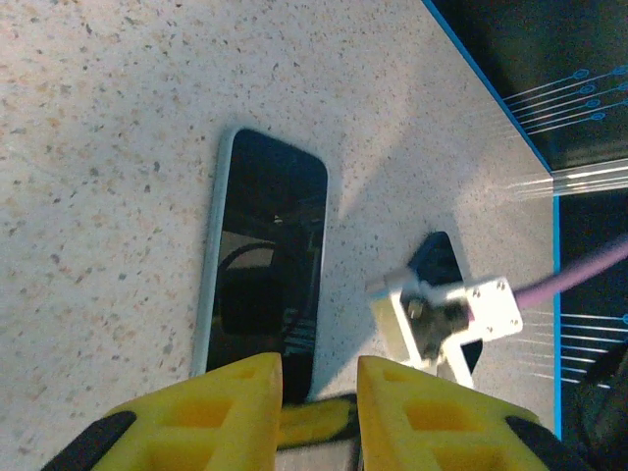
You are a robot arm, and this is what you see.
The gap between the jaw tips and the phone is about 11.9 cm.
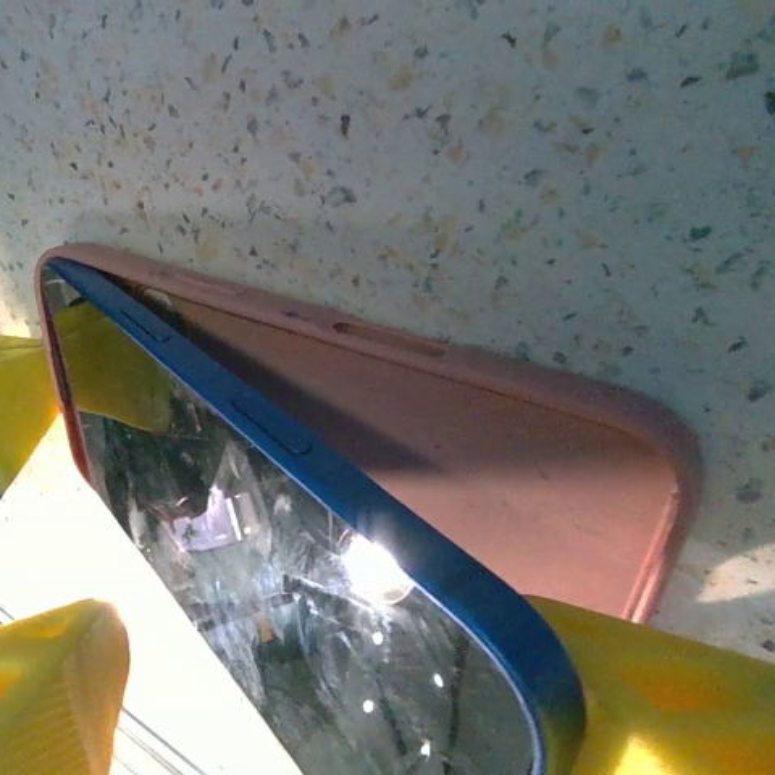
The gap between the jaw tips and the pink phone case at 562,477 is about 4.8 cm.
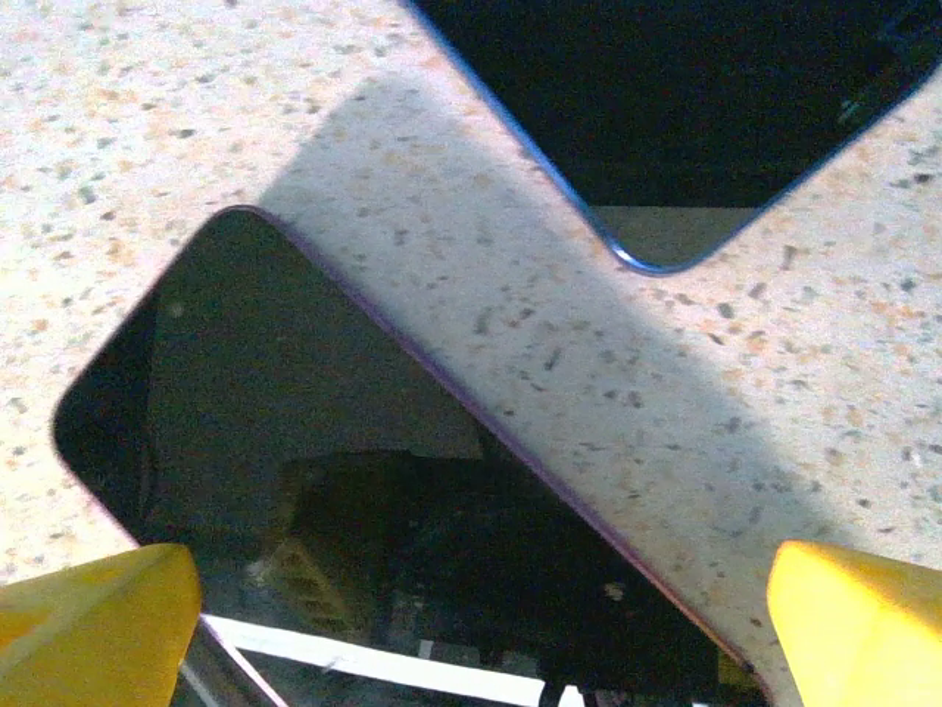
The gap between the jaw tips and the black phone at 674,117 is about 8.8 cm.
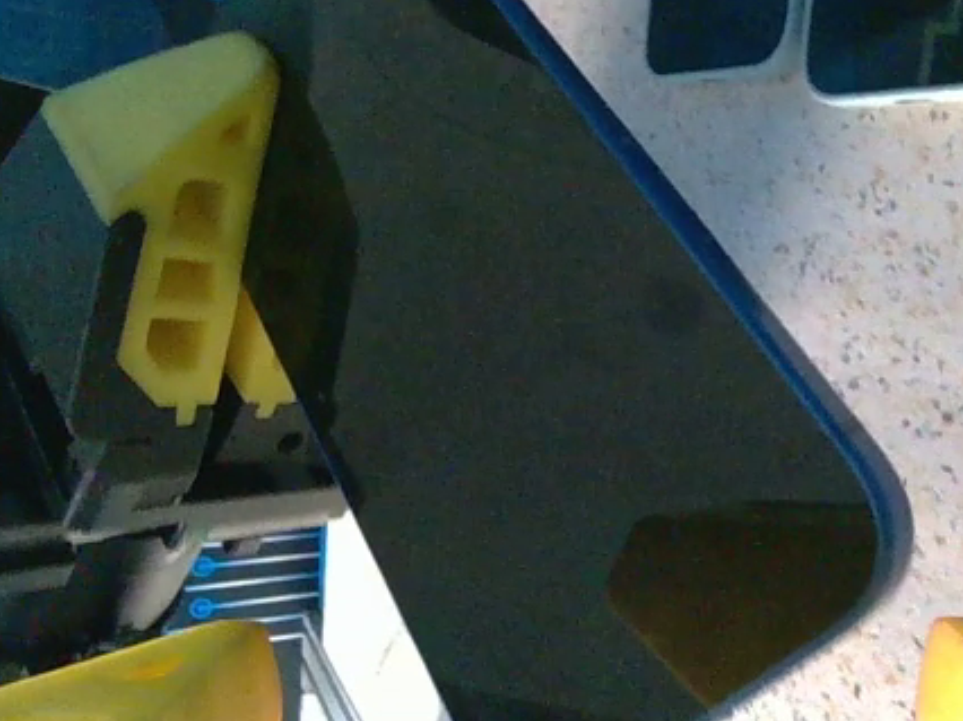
The gap between the jaw tips and the phone at 622,507 is about 1.7 cm.
